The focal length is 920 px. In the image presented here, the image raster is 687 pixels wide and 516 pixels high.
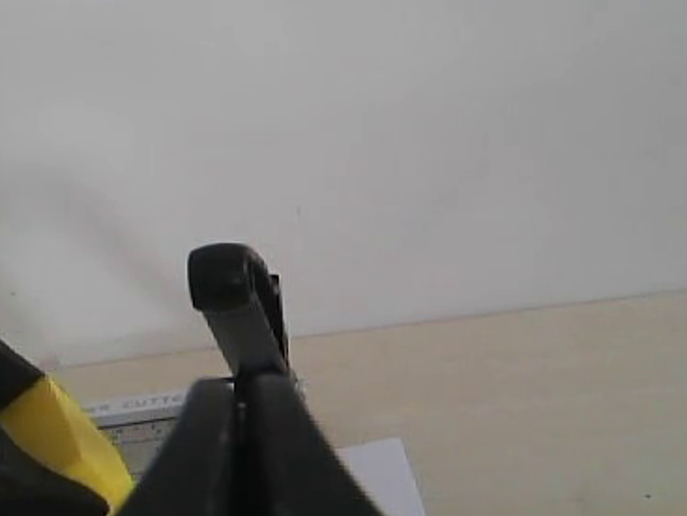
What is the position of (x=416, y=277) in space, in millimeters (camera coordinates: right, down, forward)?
(52, 14, 682)

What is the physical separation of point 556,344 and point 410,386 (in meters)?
0.105

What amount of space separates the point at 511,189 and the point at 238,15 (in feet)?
0.736

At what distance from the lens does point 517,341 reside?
65.2 centimetres

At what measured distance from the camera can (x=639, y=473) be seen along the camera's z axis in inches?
20.07

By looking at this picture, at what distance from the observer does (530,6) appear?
0.606 m

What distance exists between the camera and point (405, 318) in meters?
0.694

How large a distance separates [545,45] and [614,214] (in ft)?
0.432

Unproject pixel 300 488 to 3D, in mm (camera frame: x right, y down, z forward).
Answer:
(-4, 22, 89)

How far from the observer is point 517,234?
2.203 feet

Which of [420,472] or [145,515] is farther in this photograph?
[420,472]

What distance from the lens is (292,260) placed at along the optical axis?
0.672m

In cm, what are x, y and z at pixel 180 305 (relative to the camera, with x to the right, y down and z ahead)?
(-12.1, 3.6, 68.4)

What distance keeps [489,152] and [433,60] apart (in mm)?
76

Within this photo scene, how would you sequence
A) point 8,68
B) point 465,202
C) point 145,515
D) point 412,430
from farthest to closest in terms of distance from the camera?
point 465,202 → point 8,68 → point 412,430 → point 145,515

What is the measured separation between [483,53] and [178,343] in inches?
12.06

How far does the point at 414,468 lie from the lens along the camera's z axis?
534mm

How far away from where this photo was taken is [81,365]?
699 mm

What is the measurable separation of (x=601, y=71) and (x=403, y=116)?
0.431ft

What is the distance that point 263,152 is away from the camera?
0.638m

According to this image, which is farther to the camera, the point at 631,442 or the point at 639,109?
the point at 639,109

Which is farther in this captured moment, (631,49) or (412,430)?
(631,49)

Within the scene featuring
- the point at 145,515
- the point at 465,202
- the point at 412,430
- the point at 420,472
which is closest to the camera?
the point at 145,515
